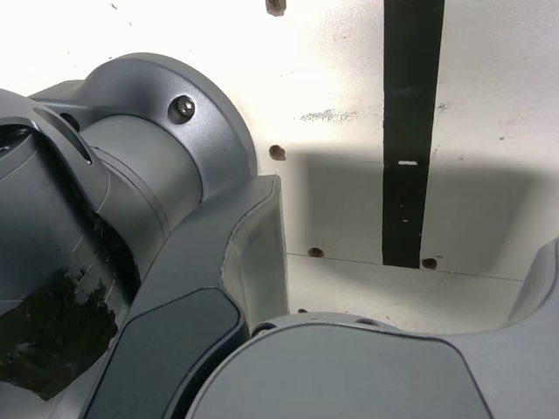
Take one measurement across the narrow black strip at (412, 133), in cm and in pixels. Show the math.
True size ≈ 1.9 cm
Endpoints: (383, 133), (430, 134)
Size in the image = √((430 - 383)² + (134 - 133)²) = 47 px
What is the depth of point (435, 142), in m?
0.145
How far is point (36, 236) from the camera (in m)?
0.095
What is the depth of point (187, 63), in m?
0.157
